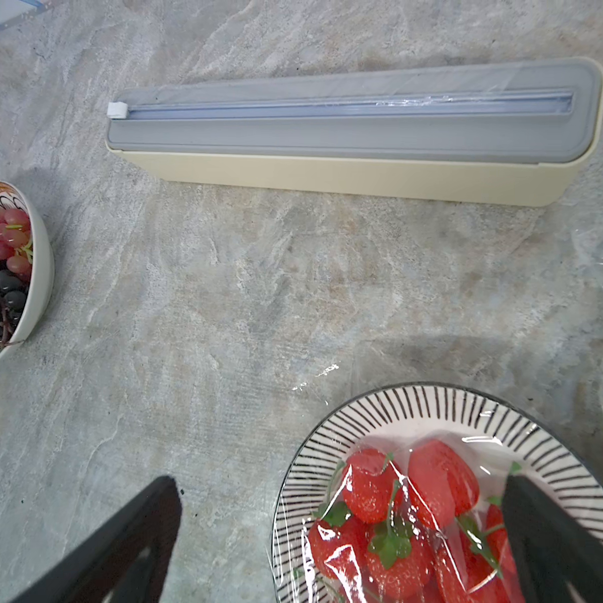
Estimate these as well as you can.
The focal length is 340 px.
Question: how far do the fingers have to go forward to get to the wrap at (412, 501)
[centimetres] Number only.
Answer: 6.6

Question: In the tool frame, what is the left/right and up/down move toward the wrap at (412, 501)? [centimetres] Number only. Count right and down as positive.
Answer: [+3.7, +9.8]

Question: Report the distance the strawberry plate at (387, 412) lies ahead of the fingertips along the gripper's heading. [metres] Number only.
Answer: 0.106

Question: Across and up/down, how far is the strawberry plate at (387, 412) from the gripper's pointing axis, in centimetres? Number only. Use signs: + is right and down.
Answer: [+2.5, +7.2]

